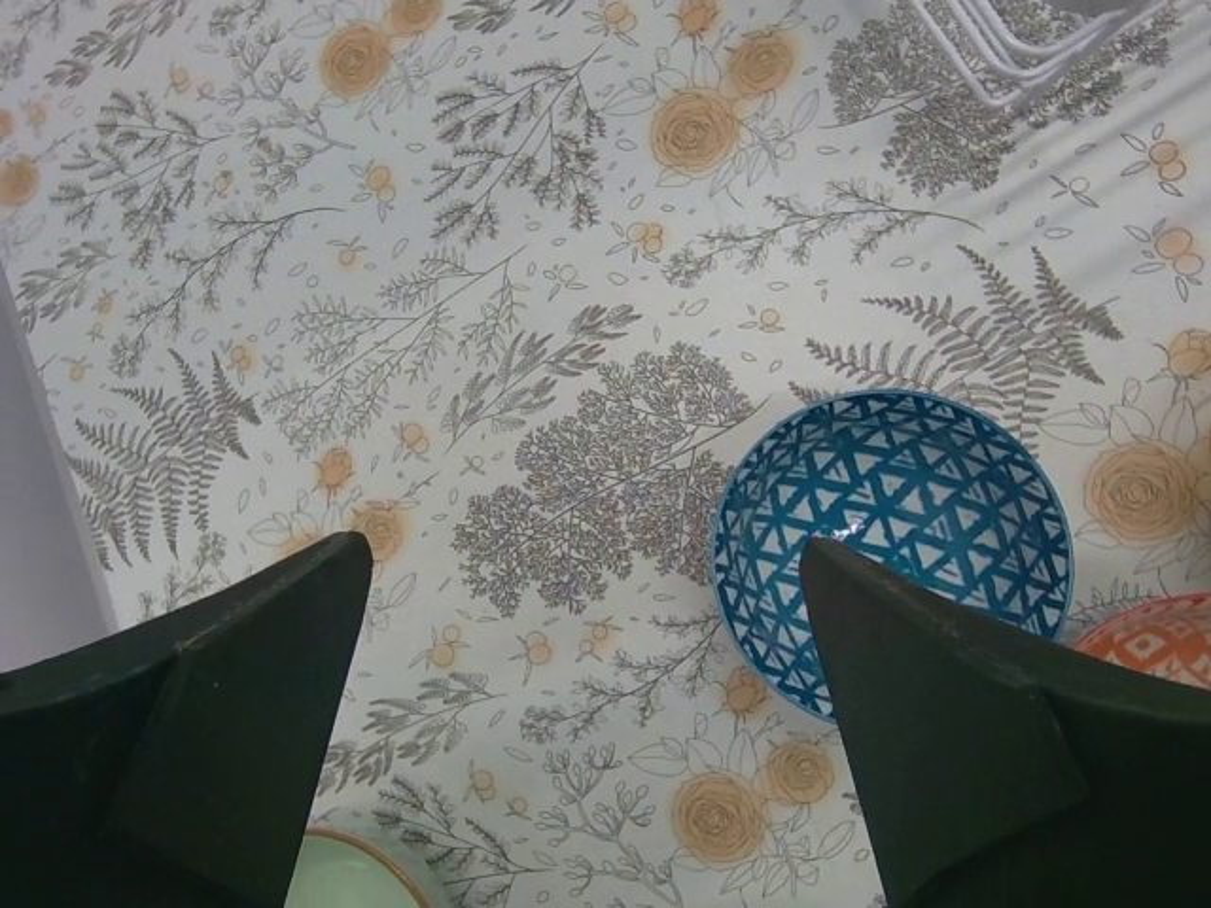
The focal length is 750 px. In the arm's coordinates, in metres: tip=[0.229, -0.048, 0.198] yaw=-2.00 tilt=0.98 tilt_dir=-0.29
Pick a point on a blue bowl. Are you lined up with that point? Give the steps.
Blue bowl: pixel (911, 477)
Going straight down, the gripper lands at: (676, 536)
Gap right in the image ≈ 0.095 m
Gap up in the image ≈ 0.024 m
Image right, in the arm's axes = (cos(yaw), sin(yaw)) = (cos(-2.00), sin(-2.00)) = (-0.416, -0.909)
Image up, in the arm's axes = (-sin(yaw), cos(yaw)) = (0.909, -0.416)
Move = gap right * image right + gap up * image up = 0.095 * (-0.416, -0.909) + 0.024 * (0.909, -0.416) = (-0.018, -0.096) m
Goal = tip + move = (0.229, -0.048) + (-0.018, -0.096) = (0.211, -0.144) m
Distance to move = sqrt((-0.018)^2 + (-0.096)^2) = 0.098 m
Lined up (within 0.02 m)? 0.098 >= 0.02, so no
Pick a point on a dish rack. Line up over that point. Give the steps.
Dish rack: pixel (1024, 67)
Going straight down, the gripper lands at: (676, 536)
Gap right in the image ≈ 0.147 m
Gap up in the image ≈ 0.194 m
Image right, in the arm's axes = (cos(yaw), sin(yaw)) = (cos(-2.00), sin(-2.00)) = (-0.416, -0.909)
Image up, in the arm's axes = (-sin(yaw), cos(yaw)) = (0.909, -0.416)
Move = gap right * image right + gap up * image up = 0.147 * (-0.416, -0.909) + 0.194 * (0.909, -0.416) = (0.115, -0.214) m
Goal = tip + move = (0.229, -0.048) + (0.115, -0.214) = (0.344, -0.262) m
Distance to move = sqrt(0.115^2 + (-0.214)^2) = 0.243 m
Lined up to begin with (within 0.02 m)? 0.243 >= 0.02, so no
